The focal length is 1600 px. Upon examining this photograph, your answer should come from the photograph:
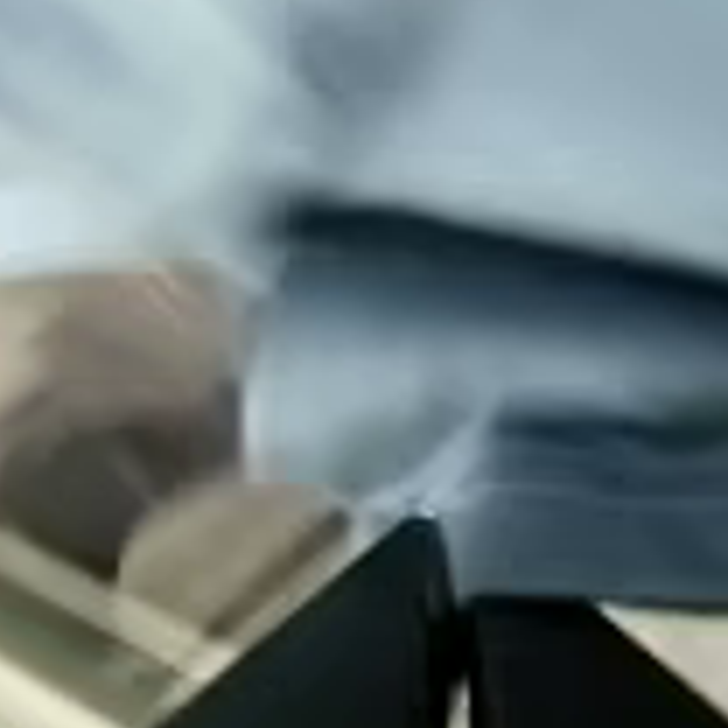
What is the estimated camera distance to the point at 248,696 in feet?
0.46

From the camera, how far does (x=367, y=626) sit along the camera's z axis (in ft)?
0.52

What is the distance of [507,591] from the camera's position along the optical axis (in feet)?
0.55

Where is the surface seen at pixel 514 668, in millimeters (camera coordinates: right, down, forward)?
(14, 29, 153)

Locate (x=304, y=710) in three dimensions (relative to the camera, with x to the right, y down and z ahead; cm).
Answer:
(-0.5, 3.0, 13.8)

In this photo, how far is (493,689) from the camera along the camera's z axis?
0.16 metres

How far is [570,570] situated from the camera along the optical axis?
0.573 feet

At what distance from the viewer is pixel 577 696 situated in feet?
0.47

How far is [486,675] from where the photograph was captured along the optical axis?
163mm

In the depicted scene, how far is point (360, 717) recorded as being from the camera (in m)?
0.14

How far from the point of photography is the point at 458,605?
0.574 ft
